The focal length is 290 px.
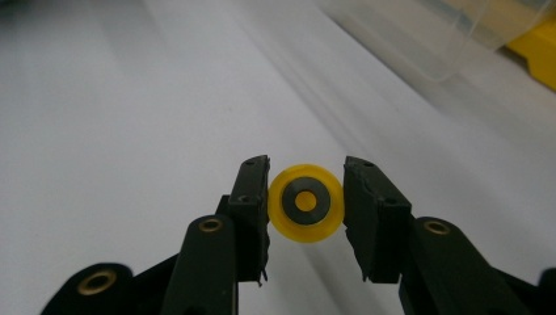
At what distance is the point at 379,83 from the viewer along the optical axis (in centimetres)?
18.5

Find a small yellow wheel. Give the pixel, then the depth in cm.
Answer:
(306, 202), 8.6 cm

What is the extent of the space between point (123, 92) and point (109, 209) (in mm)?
89

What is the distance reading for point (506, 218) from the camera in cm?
13.7

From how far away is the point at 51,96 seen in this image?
20.9 cm

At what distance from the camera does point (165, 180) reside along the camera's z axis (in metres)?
0.166

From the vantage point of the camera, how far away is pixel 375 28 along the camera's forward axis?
211 mm

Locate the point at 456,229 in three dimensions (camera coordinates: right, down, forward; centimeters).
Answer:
(4.2, 1.7, 6.6)

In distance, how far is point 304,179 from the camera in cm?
8.7

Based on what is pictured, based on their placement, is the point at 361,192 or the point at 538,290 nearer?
the point at 538,290

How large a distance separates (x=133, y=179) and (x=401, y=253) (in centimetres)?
15.3

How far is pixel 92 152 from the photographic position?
0.594ft

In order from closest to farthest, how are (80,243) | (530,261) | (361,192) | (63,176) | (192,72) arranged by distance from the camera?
(361,192), (530,261), (80,243), (63,176), (192,72)

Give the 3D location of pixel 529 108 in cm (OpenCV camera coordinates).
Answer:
(14.7, -2.9, 16.5)

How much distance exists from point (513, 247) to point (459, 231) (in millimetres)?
97

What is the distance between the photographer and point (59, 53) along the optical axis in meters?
0.233

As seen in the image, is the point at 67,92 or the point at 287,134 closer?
the point at 287,134

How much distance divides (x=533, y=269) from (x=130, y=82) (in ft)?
0.849
